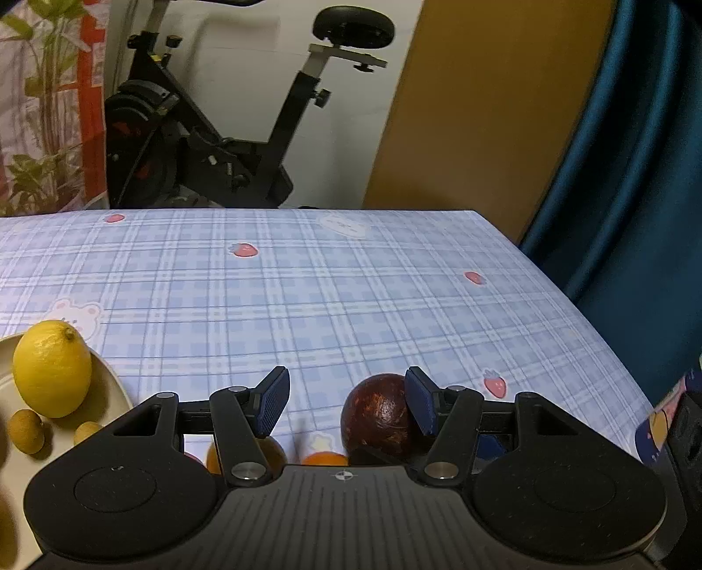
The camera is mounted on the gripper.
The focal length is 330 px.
Looking at this photo, what's the depth of the fruit plate near <112, 386> (inches)?

6.0 inches

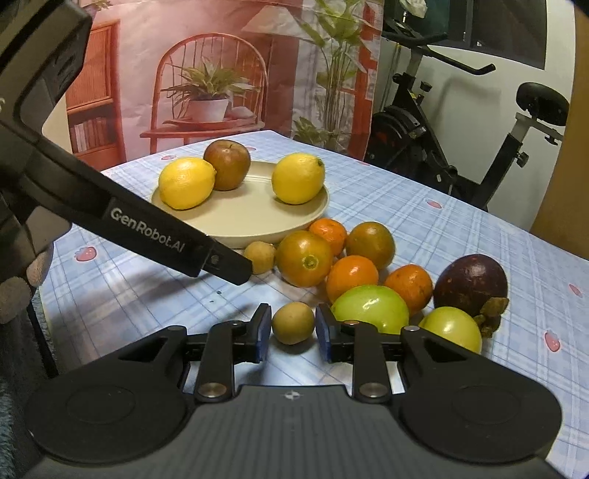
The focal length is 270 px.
Looking at this photo, what's the depth of the spot at <430, 232> (inches)?

11.7 inches

